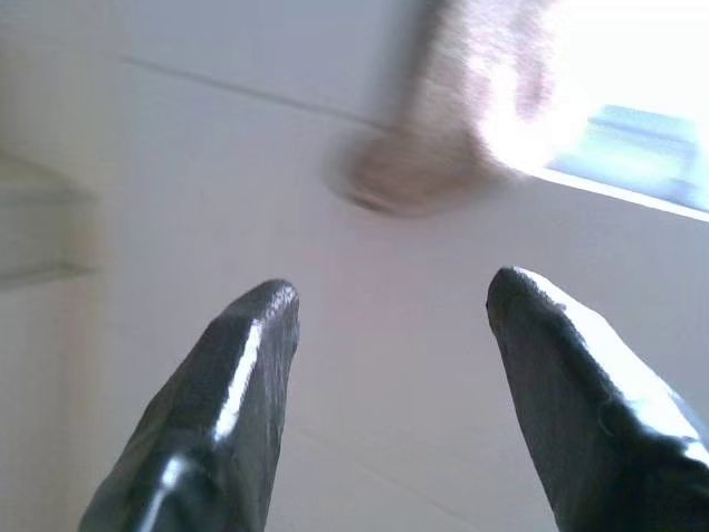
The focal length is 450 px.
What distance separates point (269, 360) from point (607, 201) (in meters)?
0.228

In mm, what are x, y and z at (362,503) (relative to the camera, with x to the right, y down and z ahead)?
(6, 181, 347)

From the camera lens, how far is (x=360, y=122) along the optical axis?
0.283 metres

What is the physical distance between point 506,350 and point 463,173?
165 millimetres

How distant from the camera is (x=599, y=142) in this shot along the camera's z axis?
303 millimetres

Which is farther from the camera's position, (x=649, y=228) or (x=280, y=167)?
(x=280, y=167)

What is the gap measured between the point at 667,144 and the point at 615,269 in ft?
0.368

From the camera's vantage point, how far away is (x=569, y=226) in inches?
9.75

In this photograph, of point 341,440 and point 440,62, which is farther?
point 341,440

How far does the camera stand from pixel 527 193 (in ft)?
0.829

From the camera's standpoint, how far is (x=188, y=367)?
67 millimetres

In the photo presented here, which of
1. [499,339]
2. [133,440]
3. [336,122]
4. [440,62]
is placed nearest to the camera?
[133,440]

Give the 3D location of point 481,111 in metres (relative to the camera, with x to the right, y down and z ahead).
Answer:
(0.070, -0.085, 0.247)

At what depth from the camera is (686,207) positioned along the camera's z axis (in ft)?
0.878

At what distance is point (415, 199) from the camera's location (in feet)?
0.819

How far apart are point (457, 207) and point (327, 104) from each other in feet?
0.353

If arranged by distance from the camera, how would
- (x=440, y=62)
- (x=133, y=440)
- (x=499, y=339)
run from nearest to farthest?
(x=133, y=440)
(x=499, y=339)
(x=440, y=62)

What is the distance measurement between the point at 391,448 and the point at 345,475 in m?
0.052

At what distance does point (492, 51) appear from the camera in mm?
250

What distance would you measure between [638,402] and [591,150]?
0.958 feet

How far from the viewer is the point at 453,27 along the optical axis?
0.765ft

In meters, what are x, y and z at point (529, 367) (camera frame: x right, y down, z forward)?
(0.032, 0.018, 0.081)

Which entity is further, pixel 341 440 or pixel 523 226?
pixel 341 440
